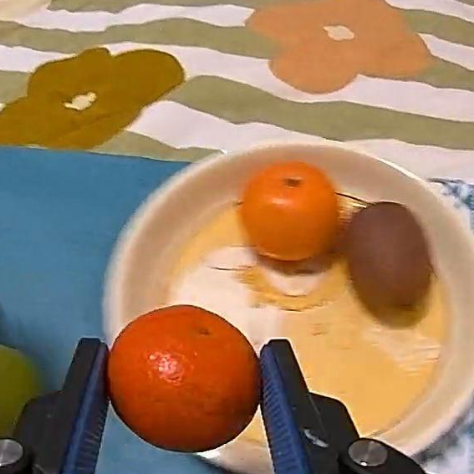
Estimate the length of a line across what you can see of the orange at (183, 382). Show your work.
Physical size: about 3.4 cm
Endpoints: (183, 305), (183, 451)
Apparent size = 451 - 305 = 146 px
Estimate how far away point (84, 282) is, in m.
0.31
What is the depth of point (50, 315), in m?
0.30
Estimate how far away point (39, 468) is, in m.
0.07
